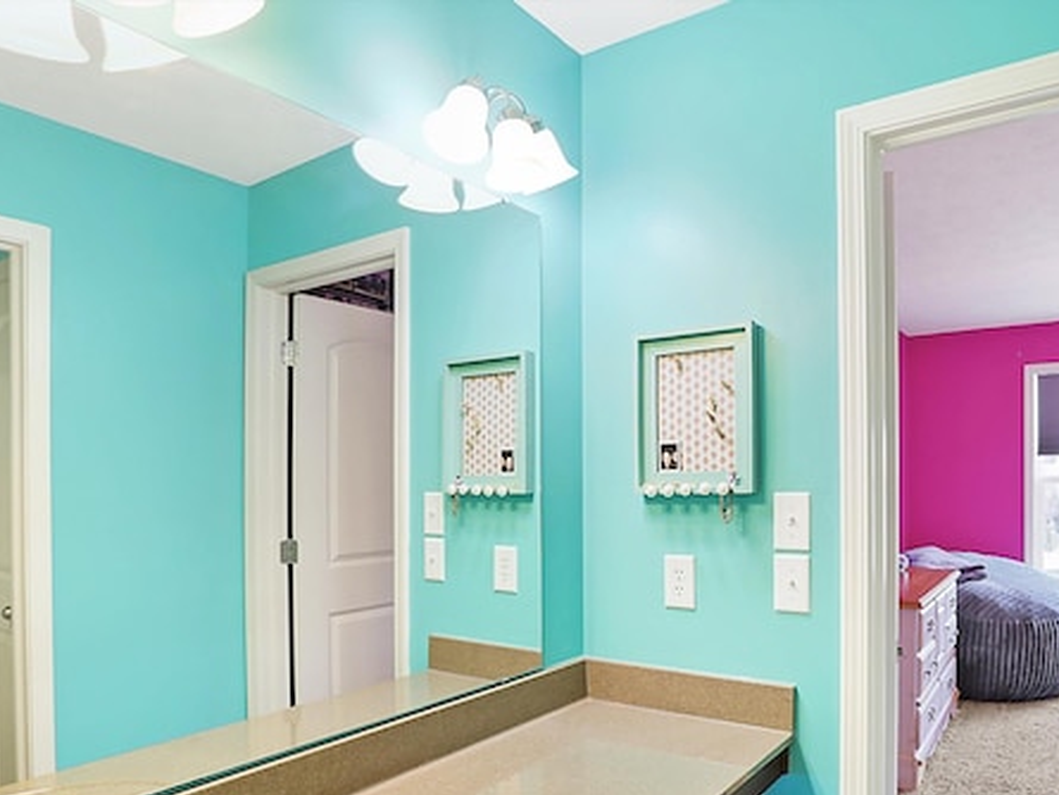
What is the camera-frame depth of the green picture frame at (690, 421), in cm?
172.9
